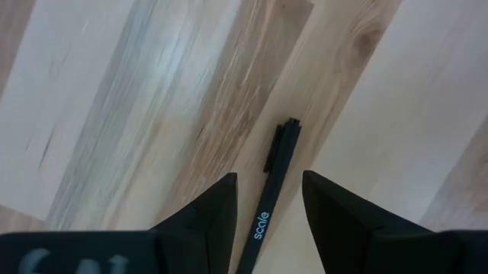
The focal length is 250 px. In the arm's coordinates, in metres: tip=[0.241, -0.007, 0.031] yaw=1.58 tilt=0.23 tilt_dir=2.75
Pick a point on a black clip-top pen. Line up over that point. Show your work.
Black clip-top pen: pixel (285, 139)
Going straight down, the gripper lands at: (256, 160)
Gap right in the image ≈ 0.016 m
Gap up in the image ≈ 0.014 m
Image right, in the arm's axes = (cos(yaw), sin(yaw)) = (cos(1.58), sin(1.58)) = (-0.009, 1.000)
Image up, in the arm's axes = (-sin(yaw), cos(yaw)) = (-1.000, -0.009)
Move = gap right · image right + gap up · image up = 0.016 · (-0.009, 1.000) + 0.014 · (-1.000, -0.009) = (-0.014, 0.016) m
New position = tip + move = (0.241, -0.007) + (-0.014, 0.016) = (0.227, 0.009) m
Length of the move = √((-0.014)² + 0.016²) = 0.021 m
Lined up to begin with (within 0.02 m)? 0.021 ≥ 0.02, so no
